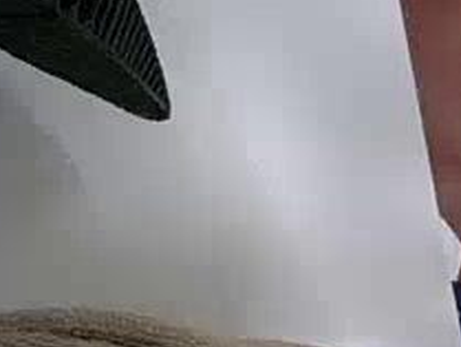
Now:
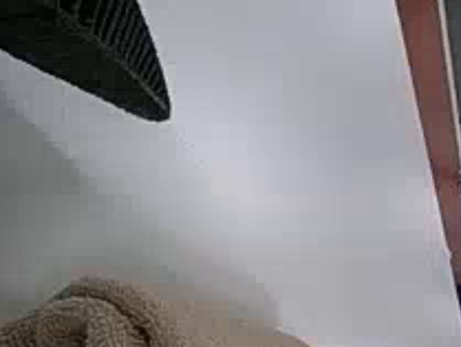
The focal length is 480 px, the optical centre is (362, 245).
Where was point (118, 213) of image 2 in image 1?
[10, 224]
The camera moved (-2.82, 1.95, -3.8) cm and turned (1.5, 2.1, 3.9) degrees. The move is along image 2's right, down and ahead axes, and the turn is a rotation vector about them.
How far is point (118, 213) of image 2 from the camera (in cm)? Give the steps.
In image 1: (10, 224)
Lens distortion: small
With the camera's turn undone = (10, 224) rotated by (-1.5, -2.1, -3.9) degrees = (-18, 261)
Disparity in x = -18 − 118 = -136 px
Pixels from centre = -18 − 362 = -380 px
Depth = (focal length × move right − pixels from centre × move ahead) ÷ disparity = (480 × (-2.82) − (-380) × (-3.8)) ÷ (-136) = (-1353.6 − 1444) ÷ (-136) = -2797.6 ÷ (-136) = 20.6 cm
